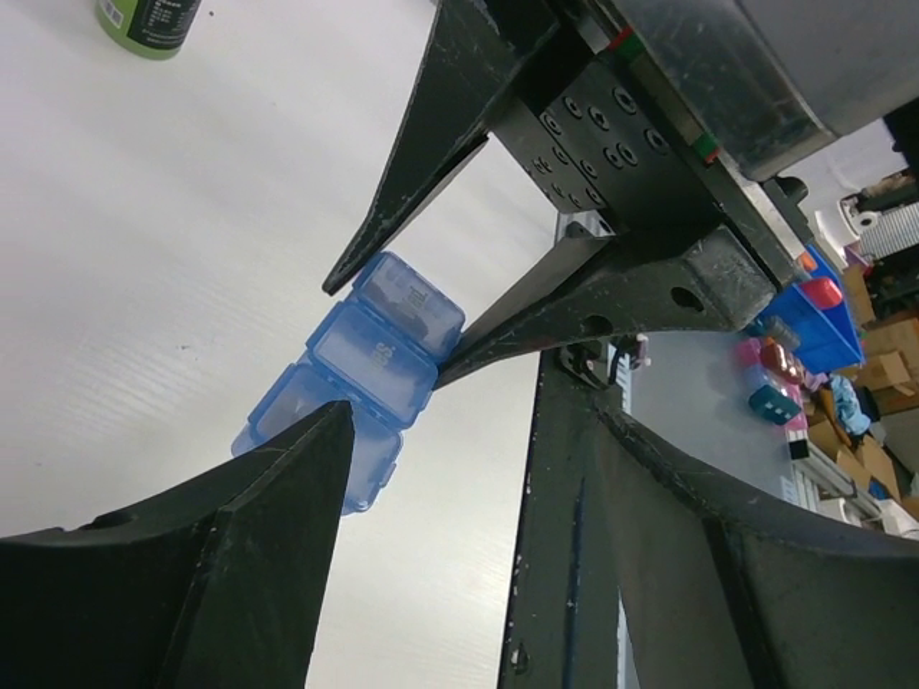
**Estimate depth: the green pill bottle near (148, 27).
Options: 102 millimetres | 56 millimetres | 340 millimetres | 186 millimetres**
340 millimetres

**Which direction, left or right, aligns the end effector with the green pill bottle near (148, 27)?
Options: right | left**
left

